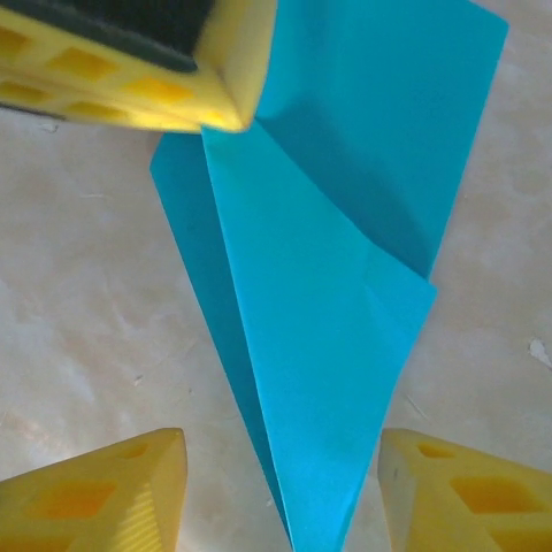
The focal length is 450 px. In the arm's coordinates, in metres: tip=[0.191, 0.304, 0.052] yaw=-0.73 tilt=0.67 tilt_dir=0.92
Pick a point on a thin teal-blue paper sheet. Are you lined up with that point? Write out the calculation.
Thin teal-blue paper sheet: at (361, 123)
Going straight down, the gripper lands at: (291, 429)
Offset right in the picture ≈ 0.025 m
Offset up in the picture ≈ 0.098 m
Picture right, in the arm's axes = (cos(yaw), sin(yaw)) = (cos(-0.73), sin(-0.73)) = (0.745, -0.667)
Picture up, in the arm's axes = (-sin(yaw), cos(yaw)) = (0.667, 0.745)
Move = offset right × picture right + offset up × picture up = 0.025 × (0.745, -0.667) + 0.098 × (0.667, 0.745) = (0.084, 0.056) m
New position = tip + move = (0.191, 0.304) + (0.084, 0.056) = (0.275, 0.360) m
Distance to move = √(0.084² + 0.056²) = 0.101 m
Lined up (within 0.02 m)? 0.101 ≥ 0.02, so no
